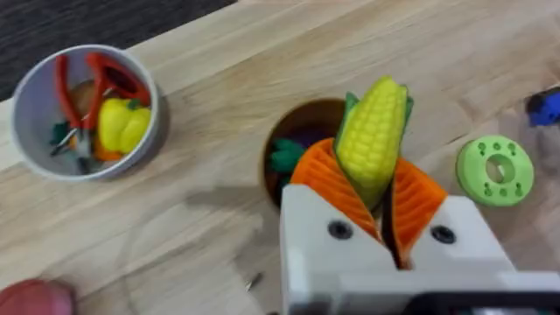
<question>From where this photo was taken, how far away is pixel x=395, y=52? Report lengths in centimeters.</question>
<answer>49.1 cm</answer>
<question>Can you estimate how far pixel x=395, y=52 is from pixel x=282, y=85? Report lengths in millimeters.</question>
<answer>186 mm</answer>
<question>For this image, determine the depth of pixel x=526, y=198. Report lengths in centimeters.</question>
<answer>42.3 cm</answer>
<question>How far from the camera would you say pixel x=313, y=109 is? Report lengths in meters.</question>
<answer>0.372 m</answer>
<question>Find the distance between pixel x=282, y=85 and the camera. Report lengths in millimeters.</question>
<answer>466 mm</answer>
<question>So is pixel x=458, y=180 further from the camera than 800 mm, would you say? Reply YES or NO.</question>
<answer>NO</answer>
